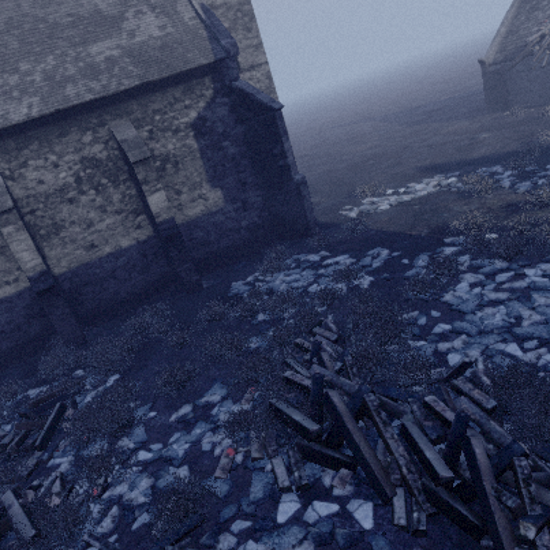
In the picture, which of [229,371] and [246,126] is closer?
[229,371]

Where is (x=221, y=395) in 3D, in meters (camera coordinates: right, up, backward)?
(-1.12, -2.52, -8.97)

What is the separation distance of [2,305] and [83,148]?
18.8 ft

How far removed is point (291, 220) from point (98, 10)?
31.7ft

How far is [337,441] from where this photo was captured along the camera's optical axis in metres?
6.73

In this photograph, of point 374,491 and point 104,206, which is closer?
point 374,491

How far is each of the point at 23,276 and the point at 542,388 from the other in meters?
14.3

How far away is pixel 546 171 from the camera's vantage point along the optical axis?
15.6m

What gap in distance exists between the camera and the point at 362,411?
6.93 meters

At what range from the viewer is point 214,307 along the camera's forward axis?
12.5m

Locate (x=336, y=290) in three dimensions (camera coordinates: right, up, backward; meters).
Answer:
(1.59, -0.41, -11.51)

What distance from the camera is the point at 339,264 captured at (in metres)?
13.5

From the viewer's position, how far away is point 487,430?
19.3 feet

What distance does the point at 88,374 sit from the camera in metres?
11.9

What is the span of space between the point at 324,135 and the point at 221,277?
3577 centimetres

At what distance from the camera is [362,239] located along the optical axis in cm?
1511

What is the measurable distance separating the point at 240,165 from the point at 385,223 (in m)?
5.74

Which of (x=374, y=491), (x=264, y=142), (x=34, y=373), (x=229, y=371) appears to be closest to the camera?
(x=374, y=491)

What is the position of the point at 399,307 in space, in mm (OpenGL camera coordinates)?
(2730, -742, -9733)

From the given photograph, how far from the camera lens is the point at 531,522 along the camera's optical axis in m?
4.49

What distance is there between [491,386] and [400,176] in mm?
16122

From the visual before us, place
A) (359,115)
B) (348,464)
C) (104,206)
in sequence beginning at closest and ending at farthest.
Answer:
(348,464), (104,206), (359,115)

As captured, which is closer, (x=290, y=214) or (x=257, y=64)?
(x=290, y=214)
